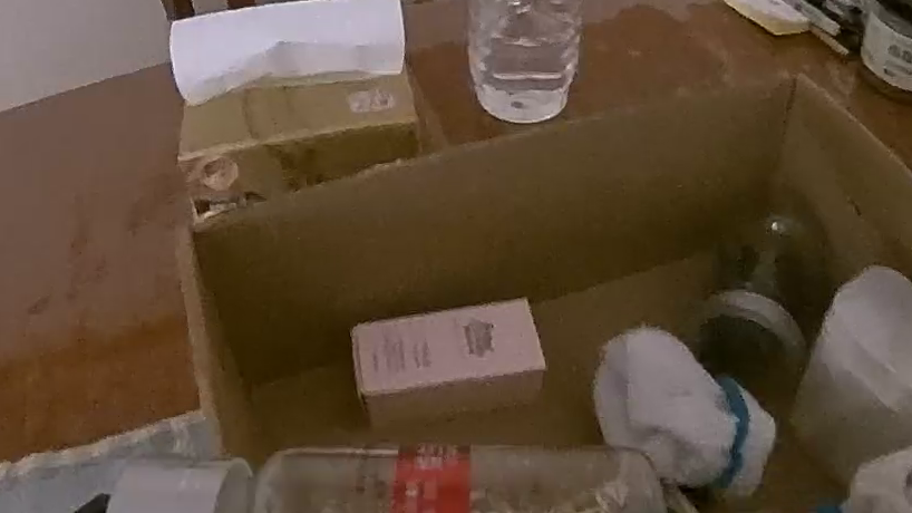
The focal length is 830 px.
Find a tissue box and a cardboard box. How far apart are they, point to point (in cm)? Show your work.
Tissue box: pixel (262, 142), depth: about 43.4 cm
Cardboard box: pixel (473, 358), depth: about 34.9 cm
Gap across the image: about 15.0 cm
Depth gap = 43.4 - 34.9 = 8.5 cm
Straight-line distance = sqrt(gap across the image^2 + depth gap^2) = sqrt(15.0^2 + 8.5^2) = 17.2 cm
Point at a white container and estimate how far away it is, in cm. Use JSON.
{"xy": [893, 363], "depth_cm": 26.2}
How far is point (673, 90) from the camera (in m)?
0.518
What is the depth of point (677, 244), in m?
0.400
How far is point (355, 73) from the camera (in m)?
0.447
